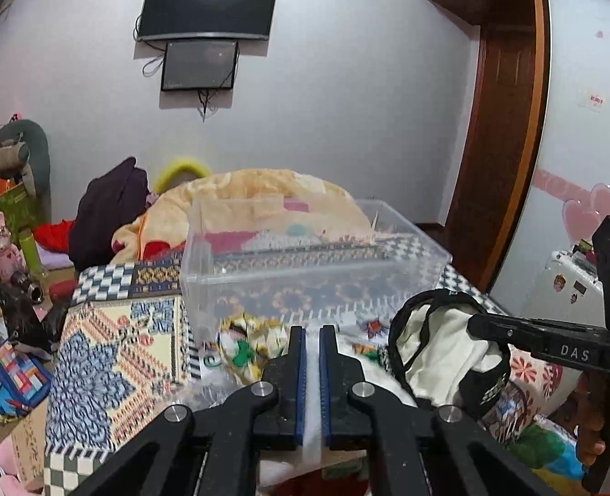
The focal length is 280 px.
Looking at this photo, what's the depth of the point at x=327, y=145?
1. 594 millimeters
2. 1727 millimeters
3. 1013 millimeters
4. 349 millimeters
2
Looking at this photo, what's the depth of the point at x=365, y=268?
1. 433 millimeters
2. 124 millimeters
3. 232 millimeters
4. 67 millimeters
3
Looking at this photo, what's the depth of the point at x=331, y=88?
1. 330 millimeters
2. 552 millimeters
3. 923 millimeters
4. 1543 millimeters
4
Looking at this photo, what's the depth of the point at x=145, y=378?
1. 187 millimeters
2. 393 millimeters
1
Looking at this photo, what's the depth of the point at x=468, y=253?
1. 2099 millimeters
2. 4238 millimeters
1
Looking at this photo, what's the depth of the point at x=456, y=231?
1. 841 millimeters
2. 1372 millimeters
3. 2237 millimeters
3
